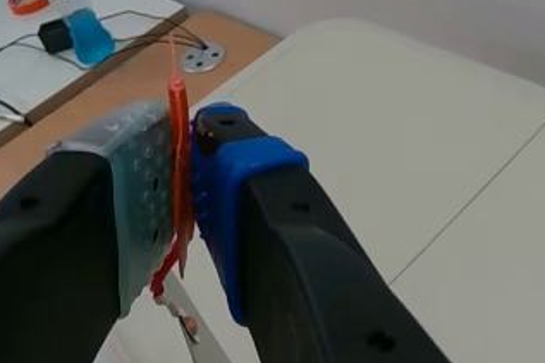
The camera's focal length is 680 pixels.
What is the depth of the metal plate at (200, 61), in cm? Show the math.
Physical span ≈ 7.3 cm
Edges: (181, 64), (224, 52)
Span in pixels = √((224 − 181)² + (64 − 52)²) = 45 px
Distance from the camera = focal length × physical span / span in pixels = 680 × 7.3 / 45 = 110.3 cm
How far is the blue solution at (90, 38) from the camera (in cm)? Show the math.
Physical span ≈ 9.5 cm
Edges: (76, 11), (102, 61)
Span in pixels = √((102 − 76)² + (61 − 11)²) = 56 px
Distance from the camera = focal length × physical span / span in pixels = 680 × 9.5 / 56 = 115.4 cm
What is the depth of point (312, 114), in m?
0.60
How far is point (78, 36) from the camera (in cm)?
114.5
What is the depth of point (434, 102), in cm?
57.2
